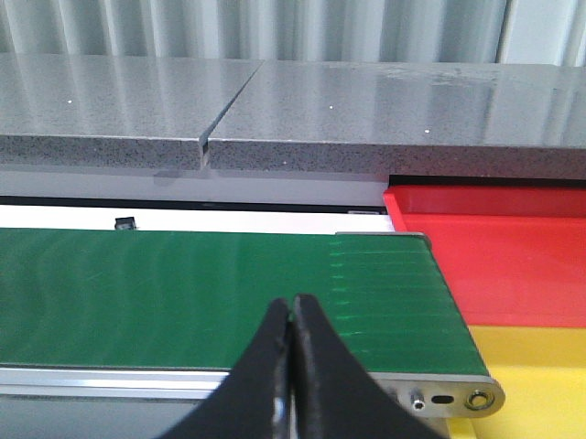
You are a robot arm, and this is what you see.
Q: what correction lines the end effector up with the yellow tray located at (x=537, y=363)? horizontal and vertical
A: 178 mm to the right / 153 mm down
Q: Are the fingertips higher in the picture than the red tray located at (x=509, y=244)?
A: No
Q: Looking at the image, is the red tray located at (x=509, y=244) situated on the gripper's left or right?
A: Right
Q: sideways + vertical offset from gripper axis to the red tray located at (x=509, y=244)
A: 233 mm to the right / 139 mm down
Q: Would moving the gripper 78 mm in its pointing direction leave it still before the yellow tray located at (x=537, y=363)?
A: Yes
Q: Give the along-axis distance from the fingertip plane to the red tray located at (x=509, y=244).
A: 354 mm
